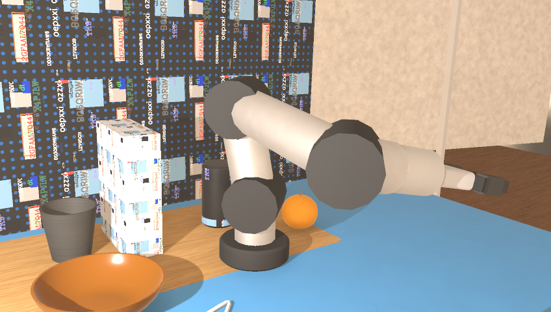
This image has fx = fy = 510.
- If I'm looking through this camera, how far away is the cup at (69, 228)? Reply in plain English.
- 0.798 m, roughly.
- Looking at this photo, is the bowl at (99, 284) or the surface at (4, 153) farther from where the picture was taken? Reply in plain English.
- The surface at (4, 153) lies farther out.
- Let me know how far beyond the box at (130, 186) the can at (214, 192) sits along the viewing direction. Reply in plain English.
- By about 0.156 m.
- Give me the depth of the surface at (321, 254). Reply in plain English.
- 0.886 m.
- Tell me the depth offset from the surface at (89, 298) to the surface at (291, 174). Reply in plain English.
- About 0.881 m further away.
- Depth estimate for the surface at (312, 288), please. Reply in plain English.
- About 0.769 m from the camera.
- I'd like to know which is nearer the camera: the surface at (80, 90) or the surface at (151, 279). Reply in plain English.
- The surface at (151, 279) is nearer the lens.
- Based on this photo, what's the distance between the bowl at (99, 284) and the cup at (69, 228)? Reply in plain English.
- It comes to 0.115 m.
